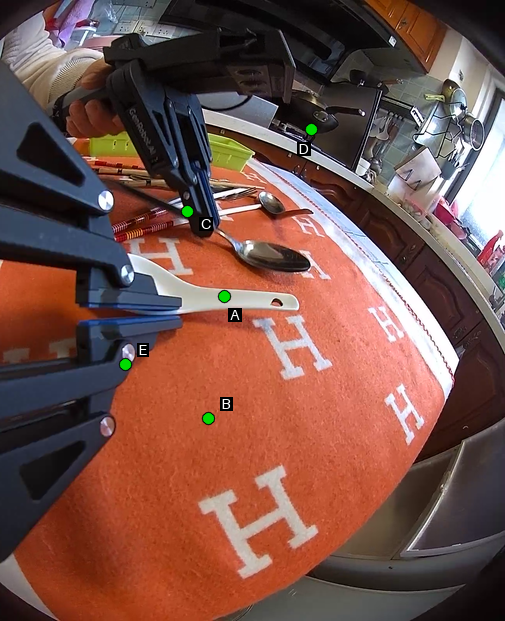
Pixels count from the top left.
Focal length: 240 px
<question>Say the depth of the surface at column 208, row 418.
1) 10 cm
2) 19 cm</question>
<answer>1) 10 cm</answer>
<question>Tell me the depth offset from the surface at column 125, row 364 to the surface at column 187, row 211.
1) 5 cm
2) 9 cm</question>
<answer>2) 9 cm</answer>
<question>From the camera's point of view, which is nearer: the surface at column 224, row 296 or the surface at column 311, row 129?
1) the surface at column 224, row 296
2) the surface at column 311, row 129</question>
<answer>1) the surface at column 224, row 296</answer>
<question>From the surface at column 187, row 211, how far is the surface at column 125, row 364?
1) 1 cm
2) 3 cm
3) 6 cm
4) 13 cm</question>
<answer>4) 13 cm</answer>
